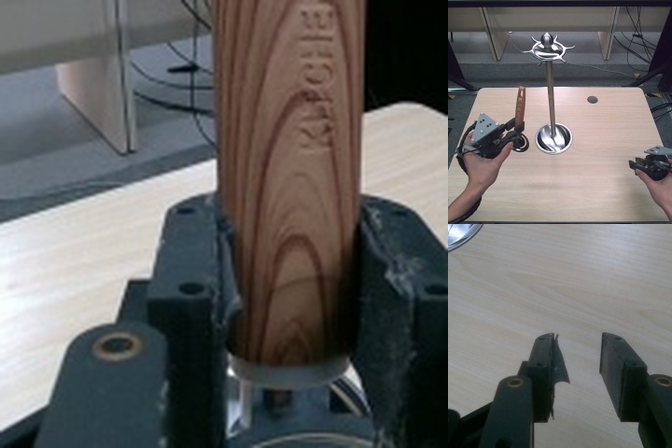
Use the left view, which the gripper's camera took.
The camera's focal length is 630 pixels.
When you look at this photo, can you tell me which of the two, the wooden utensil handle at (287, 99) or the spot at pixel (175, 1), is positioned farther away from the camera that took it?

the spot at pixel (175, 1)

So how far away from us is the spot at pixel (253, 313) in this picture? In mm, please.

103 millimetres

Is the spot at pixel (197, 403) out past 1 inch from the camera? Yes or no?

yes

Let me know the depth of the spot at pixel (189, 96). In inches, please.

88.0 inches

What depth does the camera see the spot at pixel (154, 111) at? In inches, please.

86.0 inches

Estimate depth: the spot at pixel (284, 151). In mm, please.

94 millimetres

